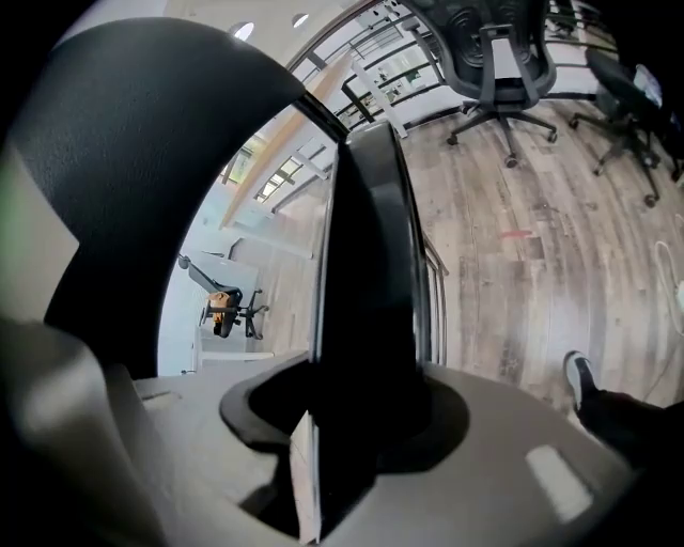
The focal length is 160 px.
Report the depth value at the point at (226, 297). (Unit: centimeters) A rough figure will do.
158 cm.
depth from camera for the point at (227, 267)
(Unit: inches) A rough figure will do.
80 in.
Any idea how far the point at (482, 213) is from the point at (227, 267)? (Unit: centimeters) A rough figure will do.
276 cm.
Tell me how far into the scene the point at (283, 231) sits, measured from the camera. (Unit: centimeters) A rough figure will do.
212 cm.
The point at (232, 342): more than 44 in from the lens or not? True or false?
True.
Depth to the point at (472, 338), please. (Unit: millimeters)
536 mm.
